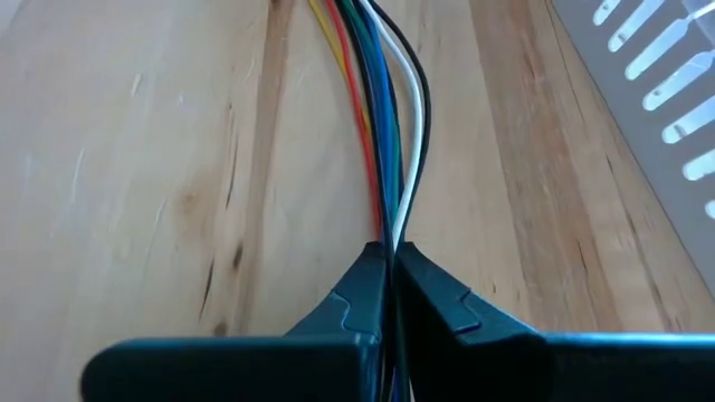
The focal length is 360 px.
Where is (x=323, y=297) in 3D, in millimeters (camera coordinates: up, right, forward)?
(-24, -9, 92)

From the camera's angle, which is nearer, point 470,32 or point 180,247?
point 180,247

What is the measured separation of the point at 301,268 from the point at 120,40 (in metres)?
0.088

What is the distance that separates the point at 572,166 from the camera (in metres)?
0.113

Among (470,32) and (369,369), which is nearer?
(369,369)

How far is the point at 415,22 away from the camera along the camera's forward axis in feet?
0.408

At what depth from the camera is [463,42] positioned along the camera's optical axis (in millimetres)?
124

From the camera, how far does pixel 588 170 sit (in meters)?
0.114

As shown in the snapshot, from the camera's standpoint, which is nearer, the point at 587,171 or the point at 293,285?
the point at 293,285

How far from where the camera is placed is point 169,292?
8.8 centimetres

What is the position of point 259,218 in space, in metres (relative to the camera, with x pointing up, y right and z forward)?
(-0.004, -0.026, 0.096)

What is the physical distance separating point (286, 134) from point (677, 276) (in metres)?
0.121

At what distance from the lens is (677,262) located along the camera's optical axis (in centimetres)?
10.6

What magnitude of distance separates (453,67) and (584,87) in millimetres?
47

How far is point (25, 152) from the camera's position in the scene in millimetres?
94

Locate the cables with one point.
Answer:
(380, 123)

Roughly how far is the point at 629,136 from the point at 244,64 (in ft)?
0.417

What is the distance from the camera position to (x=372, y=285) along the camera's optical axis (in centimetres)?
7.7
